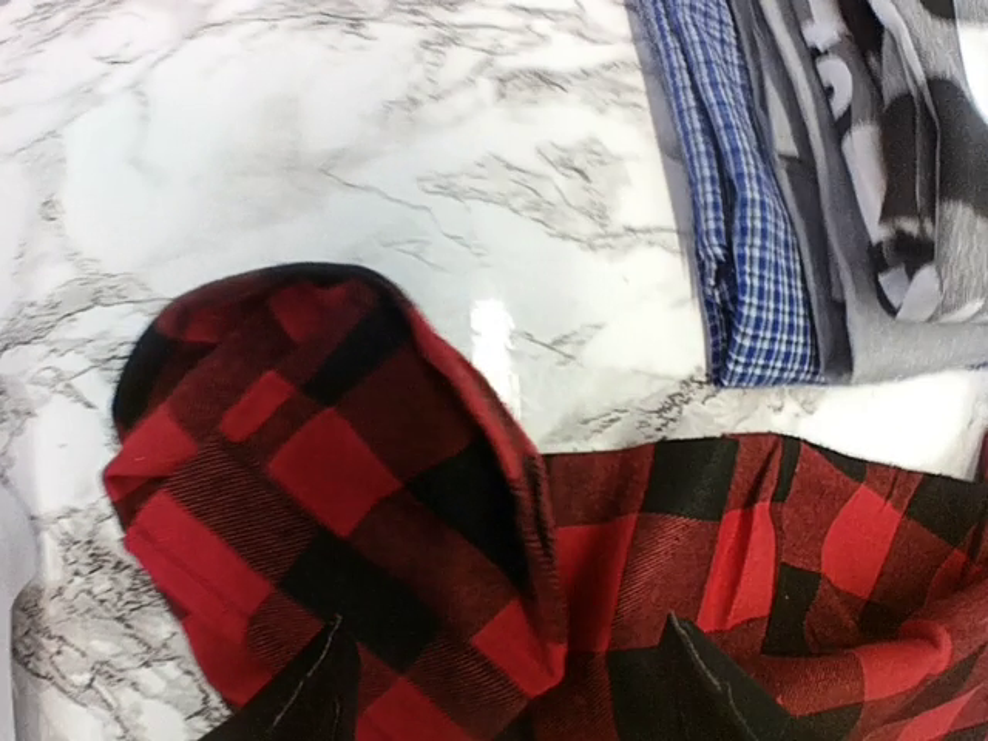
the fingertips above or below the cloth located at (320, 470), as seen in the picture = below
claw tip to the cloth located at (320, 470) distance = 5.9 centimeters
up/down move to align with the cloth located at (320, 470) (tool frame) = up 2.1 centimeters
